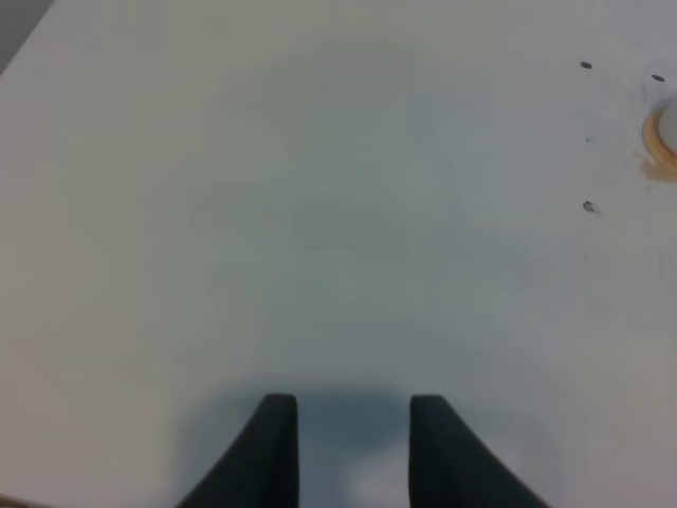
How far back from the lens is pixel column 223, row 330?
35.2 cm

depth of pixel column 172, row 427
32.3 cm

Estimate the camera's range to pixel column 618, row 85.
47.7 cm

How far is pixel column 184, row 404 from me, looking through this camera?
32.9 cm

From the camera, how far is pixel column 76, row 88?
44.7 cm

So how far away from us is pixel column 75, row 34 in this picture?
47.9 cm

